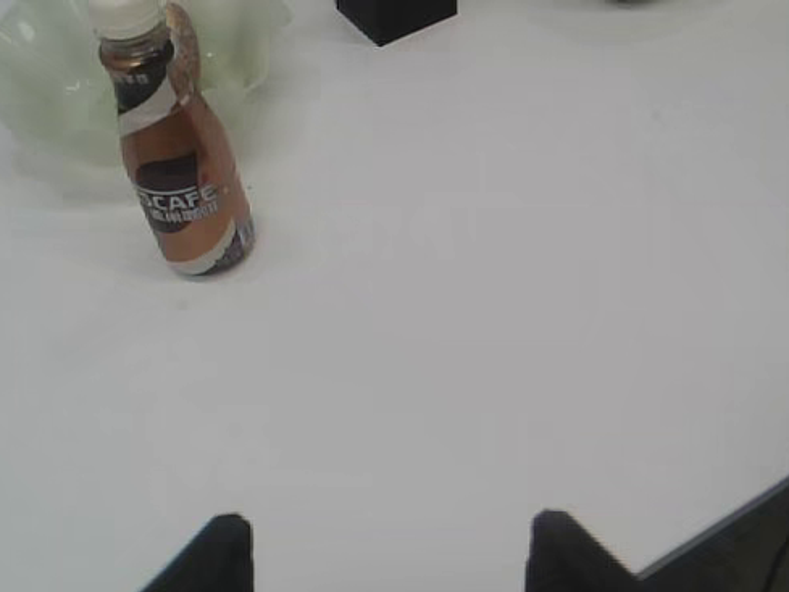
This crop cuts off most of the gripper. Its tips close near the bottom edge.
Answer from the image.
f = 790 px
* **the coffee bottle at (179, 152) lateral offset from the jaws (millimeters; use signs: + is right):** -104
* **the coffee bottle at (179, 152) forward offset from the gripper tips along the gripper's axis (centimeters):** 31.8
